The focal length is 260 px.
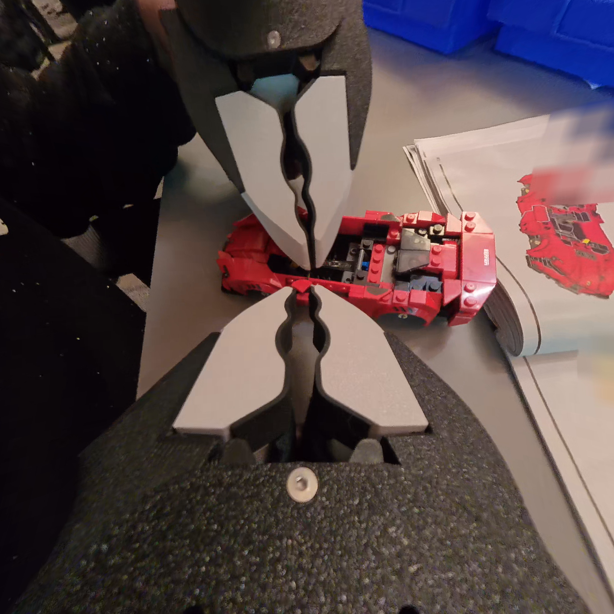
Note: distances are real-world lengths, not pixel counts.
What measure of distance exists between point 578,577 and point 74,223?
1.456ft

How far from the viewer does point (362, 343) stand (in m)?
0.090

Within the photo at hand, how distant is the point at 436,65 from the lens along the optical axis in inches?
10.73

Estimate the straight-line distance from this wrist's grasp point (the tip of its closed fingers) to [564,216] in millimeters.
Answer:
175

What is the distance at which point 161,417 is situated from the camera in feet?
0.216

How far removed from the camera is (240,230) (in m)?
0.177

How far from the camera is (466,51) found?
0.902 ft

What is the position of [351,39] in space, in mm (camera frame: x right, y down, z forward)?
(20, -123, 118)

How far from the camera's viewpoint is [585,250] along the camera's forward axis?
0.476 feet

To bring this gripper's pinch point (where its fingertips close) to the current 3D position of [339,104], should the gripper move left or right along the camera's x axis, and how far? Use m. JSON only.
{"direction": "right", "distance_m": 0.018}

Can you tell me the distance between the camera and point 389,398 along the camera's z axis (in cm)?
7.2

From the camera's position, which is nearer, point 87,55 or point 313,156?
point 313,156

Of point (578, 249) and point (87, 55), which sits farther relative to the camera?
point (87, 55)

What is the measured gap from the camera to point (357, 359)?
0.084 m

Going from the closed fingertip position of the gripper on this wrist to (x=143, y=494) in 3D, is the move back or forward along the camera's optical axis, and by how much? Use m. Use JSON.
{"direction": "back", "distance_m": 0.093}

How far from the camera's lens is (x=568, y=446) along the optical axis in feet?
0.402

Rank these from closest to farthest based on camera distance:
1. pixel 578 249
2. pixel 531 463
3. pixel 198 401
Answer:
pixel 198 401 < pixel 531 463 < pixel 578 249

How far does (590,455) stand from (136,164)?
369mm

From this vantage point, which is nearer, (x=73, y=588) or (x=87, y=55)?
(x=73, y=588)

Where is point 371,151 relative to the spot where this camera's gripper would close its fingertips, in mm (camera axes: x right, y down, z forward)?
(59, -131, 87)

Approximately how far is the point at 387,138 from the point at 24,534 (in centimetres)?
36.0

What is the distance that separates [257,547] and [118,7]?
26.3 centimetres

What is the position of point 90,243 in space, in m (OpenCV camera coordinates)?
(-0.249, -0.073, 0.295)

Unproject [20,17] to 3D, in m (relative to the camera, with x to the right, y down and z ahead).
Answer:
(-1.771, -1.793, 1.593)

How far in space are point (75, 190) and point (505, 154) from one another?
1.249 ft

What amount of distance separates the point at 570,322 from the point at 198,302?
0.720 feet

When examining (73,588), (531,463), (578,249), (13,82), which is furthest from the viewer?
(13,82)
